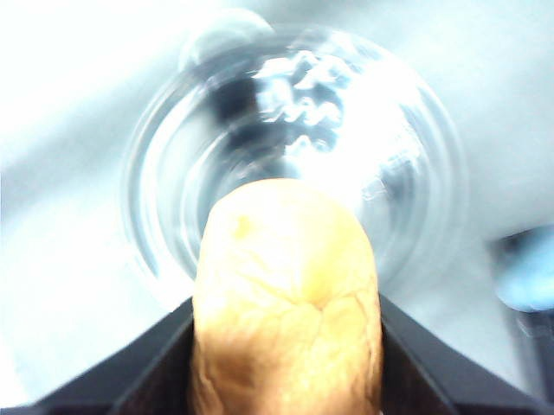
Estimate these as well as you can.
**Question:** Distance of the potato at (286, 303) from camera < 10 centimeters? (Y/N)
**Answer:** Y.

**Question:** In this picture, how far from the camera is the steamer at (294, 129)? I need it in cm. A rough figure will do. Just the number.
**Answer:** 36

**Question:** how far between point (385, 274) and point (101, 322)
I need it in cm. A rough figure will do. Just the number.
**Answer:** 29

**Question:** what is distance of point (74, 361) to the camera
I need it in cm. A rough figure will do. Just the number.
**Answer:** 39

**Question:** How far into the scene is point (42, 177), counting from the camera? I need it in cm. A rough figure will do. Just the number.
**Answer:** 44

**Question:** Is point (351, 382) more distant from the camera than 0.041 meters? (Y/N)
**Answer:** Y.

